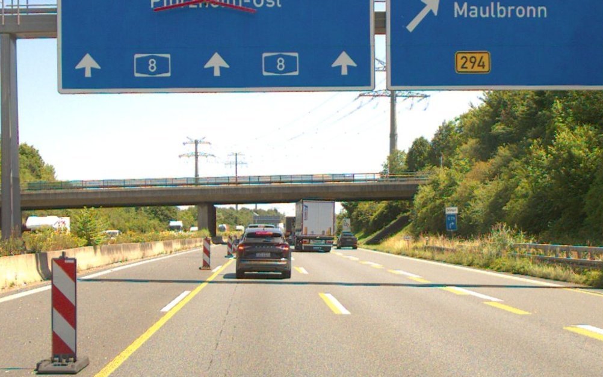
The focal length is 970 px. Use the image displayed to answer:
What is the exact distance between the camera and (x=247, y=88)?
28625mm

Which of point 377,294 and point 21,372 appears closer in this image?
point 21,372

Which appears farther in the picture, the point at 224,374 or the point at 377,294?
the point at 377,294

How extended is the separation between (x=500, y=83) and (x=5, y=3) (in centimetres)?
1479

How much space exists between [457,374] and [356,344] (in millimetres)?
2811

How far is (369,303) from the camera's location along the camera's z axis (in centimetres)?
2097

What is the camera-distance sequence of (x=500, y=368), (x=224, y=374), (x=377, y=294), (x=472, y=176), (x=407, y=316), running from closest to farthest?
(x=224, y=374)
(x=500, y=368)
(x=407, y=316)
(x=377, y=294)
(x=472, y=176)

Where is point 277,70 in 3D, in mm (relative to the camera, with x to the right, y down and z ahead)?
(-696, -3303, 28745)

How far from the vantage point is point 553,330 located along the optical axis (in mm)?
15822

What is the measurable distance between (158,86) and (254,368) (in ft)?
61.3

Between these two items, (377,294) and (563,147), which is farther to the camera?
(563,147)

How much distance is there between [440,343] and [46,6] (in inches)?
798

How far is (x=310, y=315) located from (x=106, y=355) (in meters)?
6.36

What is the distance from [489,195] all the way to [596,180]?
18747mm

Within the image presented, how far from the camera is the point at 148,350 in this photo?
40.3 feet

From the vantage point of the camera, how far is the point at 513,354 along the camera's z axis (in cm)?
1249

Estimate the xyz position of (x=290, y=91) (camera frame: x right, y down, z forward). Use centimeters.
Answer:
(-32, -273, 2874)

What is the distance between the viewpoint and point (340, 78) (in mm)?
28753

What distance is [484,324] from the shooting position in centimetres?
1656

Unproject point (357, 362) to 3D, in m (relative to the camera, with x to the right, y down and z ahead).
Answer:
(0.65, 1.94, 11.31)

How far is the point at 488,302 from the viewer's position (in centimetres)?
2196

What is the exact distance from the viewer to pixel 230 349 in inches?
494

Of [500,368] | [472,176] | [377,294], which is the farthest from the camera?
[472,176]
